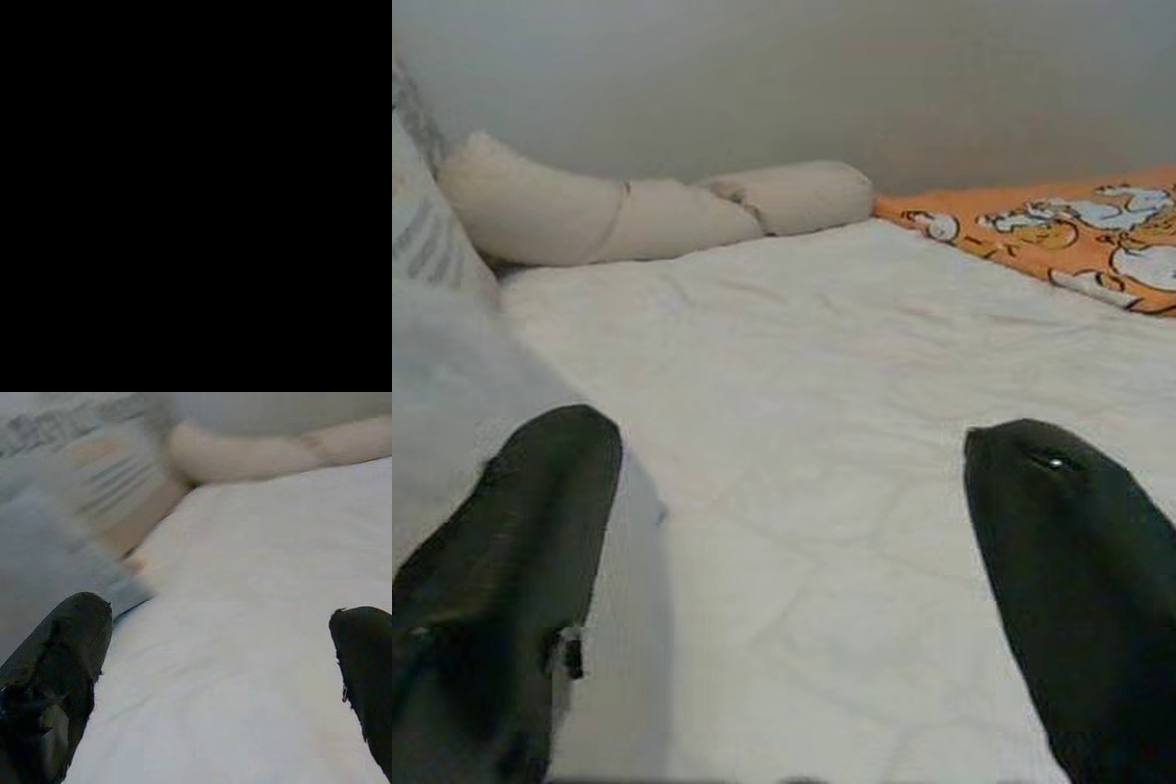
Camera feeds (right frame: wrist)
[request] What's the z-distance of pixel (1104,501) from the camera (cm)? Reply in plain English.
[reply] Depth: 7.5 centimetres.
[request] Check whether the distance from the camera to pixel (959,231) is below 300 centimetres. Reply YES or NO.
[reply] YES
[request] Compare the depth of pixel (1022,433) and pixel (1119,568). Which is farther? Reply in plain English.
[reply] Pixel (1022,433) is further.
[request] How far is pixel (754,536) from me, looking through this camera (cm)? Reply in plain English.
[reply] Roughly 46.6 centimetres.
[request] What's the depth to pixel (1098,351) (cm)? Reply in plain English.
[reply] The camera is 73.4 centimetres from pixel (1098,351).
